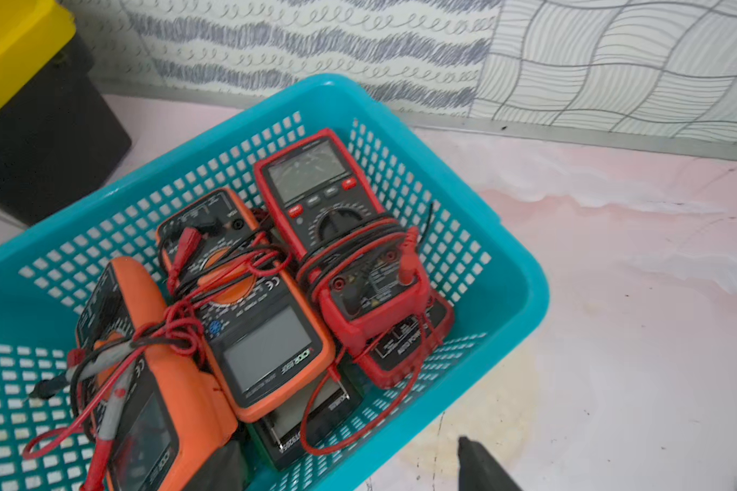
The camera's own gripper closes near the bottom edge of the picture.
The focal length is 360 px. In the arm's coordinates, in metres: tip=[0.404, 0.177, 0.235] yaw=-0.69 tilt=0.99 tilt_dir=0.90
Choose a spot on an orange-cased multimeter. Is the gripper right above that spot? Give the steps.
Orange-cased multimeter: pixel (270, 343)
Going straight down, the gripper lands at: (351, 473)
Error right in the picture ≈ -0.058 m
Error up in the picture ≈ 0.074 m
Picture right, in the arm's axes = (cos(yaw), sin(yaw)) = (cos(-0.69), sin(-0.69)) = (0.771, -0.637)
Picture up, in the arm's axes = (-sin(yaw), cos(yaw)) = (0.637, 0.771)
Move = error right × picture right + error up × picture up = -0.058 × (0.771, -0.637) + 0.074 × (0.637, 0.771) = (0.002, 0.094) m
Goal = tip + move = (0.404, 0.177) + (0.002, 0.094) = (0.406, 0.271) m
Length of the move = √(0.002² + 0.094²) = 0.094 m
Lined up (within 0.02 m)? 0.094 ≥ 0.02, so no
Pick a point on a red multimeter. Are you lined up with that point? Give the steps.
Red multimeter: pixel (328, 211)
Going straight down, the gripper lands at: (351, 473)
Error right in the picture ≈ -0.017 m
Error up in the picture ≈ 0.162 m
Picture right, in the arm's axes = (cos(yaw), sin(yaw)) = (cos(-0.69), sin(-0.69)) = (0.771, -0.637)
Picture up, in the arm's axes = (-sin(yaw), cos(yaw)) = (0.637, 0.771)
Move = error right × picture right + error up × picture up = -0.017 × (0.771, -0.637) + 0.162 × (0.637, 0.771) = (0.090, 0.136) m
Goal = tip + move = (0.404, 0.177) + (0.090, 0.136) = (0.494, 0.313) m
Length of the move = √(0.090² + 0.136²) = 0.163 m
Lined up (within 0.02 m)? 0.163 ≥ 0.02, so no
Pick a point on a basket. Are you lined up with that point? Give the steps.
Basket: pixel (8, 306)
Going straight down, the gripper lands at: (351, 473)
Error right in the picture ≈ -0.260 m
Error up in the picture ≈ 0.102 m
Picture right, in the arm's axes = (cos(yaw), sin(yaw)) = (cos(-0.69), sin(-0.69)) = (0.771, -0.637)
Picture up, in the arm's axes = (-sin(yaw), cos(yaw)) = (0.637, 0.771)
Move = error right × picture right + error up × picture up = -0.260 × (0.771, -0.637) + 0.102 × (0.637, 0.771) = (-0.135, 0.244) m
Goal = tip + move = (0.404, 0.177) + (-0.135, 0.244) = (0.269, 0.421) m
Length of the move = √((-0.135)² + 0.244²) = 0.279 m
Lined up (within 0.02 m)? 0.279 ≥ 0.02, so no
